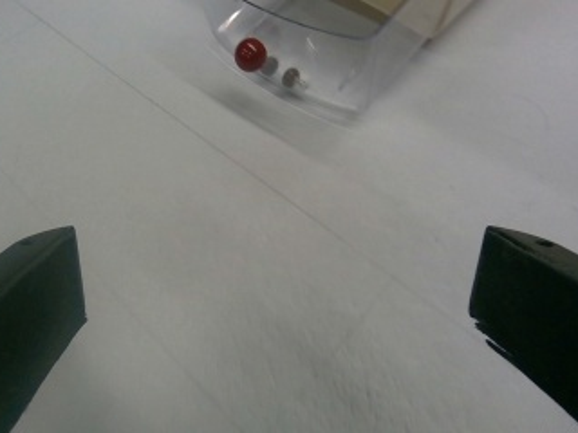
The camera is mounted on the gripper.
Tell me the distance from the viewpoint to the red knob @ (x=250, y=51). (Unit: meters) 0.202 m
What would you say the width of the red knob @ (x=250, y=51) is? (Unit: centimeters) 1.6 cm
